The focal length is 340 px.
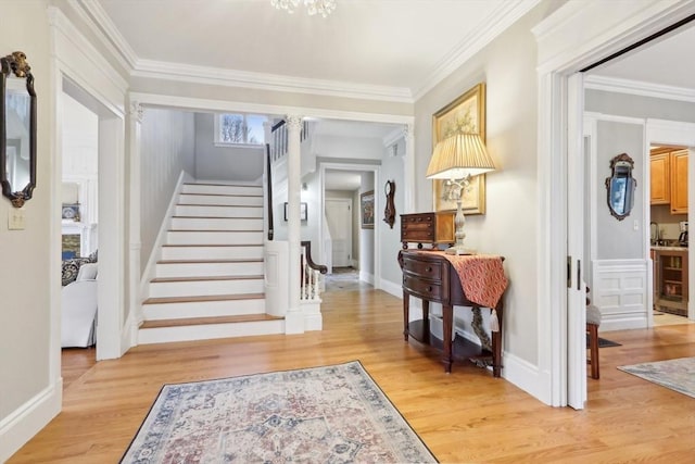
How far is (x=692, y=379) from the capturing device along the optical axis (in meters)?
2.43

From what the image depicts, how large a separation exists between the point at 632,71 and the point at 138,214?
493cm

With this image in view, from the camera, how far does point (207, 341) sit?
10.7 feet

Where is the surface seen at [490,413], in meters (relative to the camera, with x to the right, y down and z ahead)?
(0.83, 1.06, 1.99)

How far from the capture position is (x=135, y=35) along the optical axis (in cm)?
270

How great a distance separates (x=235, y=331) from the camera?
3.41 metres

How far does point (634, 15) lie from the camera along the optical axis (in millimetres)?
1597

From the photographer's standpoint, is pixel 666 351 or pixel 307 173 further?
pixel 307 173

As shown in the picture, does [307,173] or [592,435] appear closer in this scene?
[592,435]

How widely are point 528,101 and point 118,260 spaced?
3367mm

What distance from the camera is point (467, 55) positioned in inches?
113

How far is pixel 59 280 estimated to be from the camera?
2055 mm

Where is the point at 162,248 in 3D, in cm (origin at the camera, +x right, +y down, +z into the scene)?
(-228, 20, 421)

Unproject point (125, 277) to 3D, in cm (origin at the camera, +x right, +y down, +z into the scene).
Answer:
(-196, 40, 302)

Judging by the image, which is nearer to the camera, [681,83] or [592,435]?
[592,435]

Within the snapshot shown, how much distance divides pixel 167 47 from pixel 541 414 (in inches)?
151

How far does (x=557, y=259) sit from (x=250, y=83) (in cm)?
309

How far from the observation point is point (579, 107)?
6.79 feet

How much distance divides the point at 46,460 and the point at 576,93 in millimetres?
3411

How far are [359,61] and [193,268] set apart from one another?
2.95 m

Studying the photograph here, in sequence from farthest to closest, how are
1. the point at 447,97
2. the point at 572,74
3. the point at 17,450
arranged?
the point at 447,97 > the point at 572,74 > the point at 17,450

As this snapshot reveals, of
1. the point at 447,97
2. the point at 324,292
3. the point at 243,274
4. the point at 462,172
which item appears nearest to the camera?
the point at 462,172

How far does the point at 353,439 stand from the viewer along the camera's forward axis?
1.74 metres
